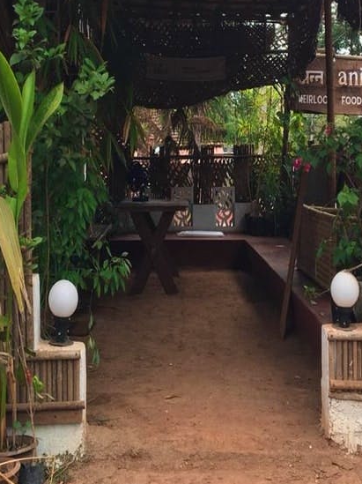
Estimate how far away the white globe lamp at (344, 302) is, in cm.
341.0
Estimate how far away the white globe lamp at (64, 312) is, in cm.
328.1
